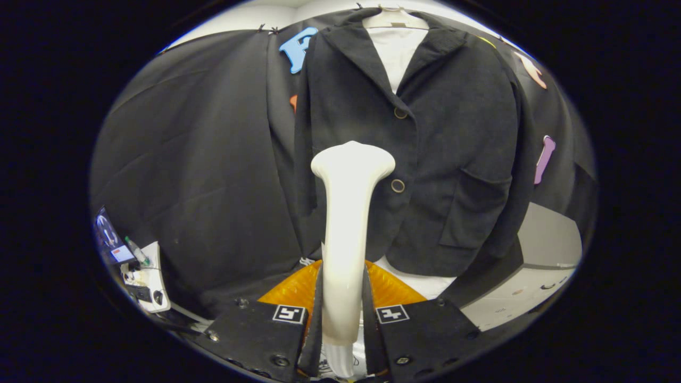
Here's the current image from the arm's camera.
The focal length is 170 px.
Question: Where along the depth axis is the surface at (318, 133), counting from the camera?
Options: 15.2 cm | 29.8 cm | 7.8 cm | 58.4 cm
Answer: 29.8 cm

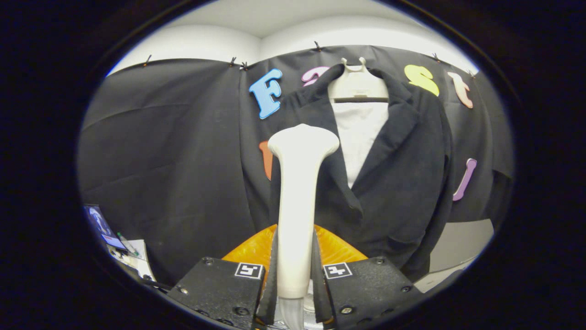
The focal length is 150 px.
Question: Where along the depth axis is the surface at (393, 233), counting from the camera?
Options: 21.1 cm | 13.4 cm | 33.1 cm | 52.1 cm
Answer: 21.1 cm

